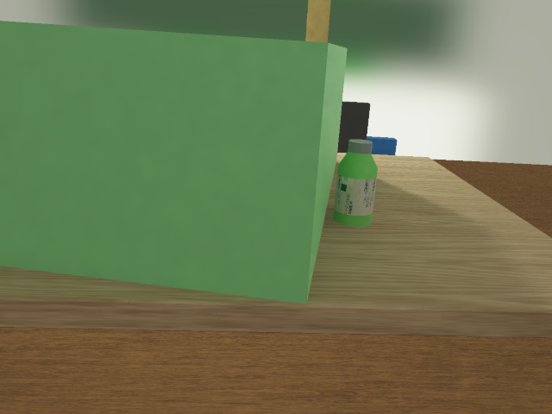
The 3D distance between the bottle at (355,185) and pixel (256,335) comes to 143.9 cm.
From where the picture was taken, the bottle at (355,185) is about 61.2 cm away.
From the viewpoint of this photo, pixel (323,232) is 60.3 cm away.
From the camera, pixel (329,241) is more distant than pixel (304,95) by 19.9 cm.
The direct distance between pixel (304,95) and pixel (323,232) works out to 25.7 cm.
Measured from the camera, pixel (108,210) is 43.6 cm away.
